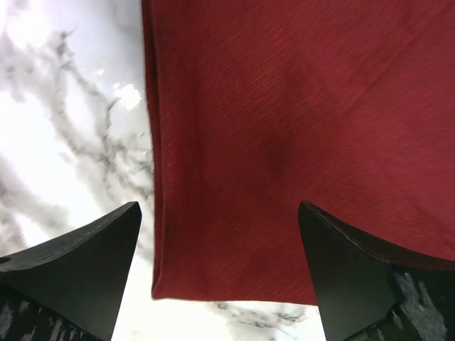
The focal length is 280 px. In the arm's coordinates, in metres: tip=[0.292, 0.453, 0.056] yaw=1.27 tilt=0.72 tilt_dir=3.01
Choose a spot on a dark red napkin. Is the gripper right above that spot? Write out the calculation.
Dark red napkin: pixel (286, 102)
Going straight down, the gripper lands at: (227, 193)
Offset right in the picture: about 0.036 m
Offset up in the picture: about 0.057 m
Picture right, in the arm's axes = (cos(yaw), sin(yaw)) = (cos(1.27), sin(1.27)) = (0.296, 0.955)
Picture up, in the arm's axes = (-sin(yaw), cos(yaw)) = (-0.955, 0.296)
Move = offset right * picture right + offset up * picture up = 0.036 * (0.296, 0.955) + 0.057 * (-0.955, 0.296) = (-0.044, 0.051) m
Goal = tip + move = (0.292, 0.453) + (-0.044, 0.051) = (0.248, 0.504) m
Length of the move = sqrt((-0.044)^2 + 0.051^2) = 0.067 m
Lined up (within 0.02 m)? 0.067 >= 0.02, so no
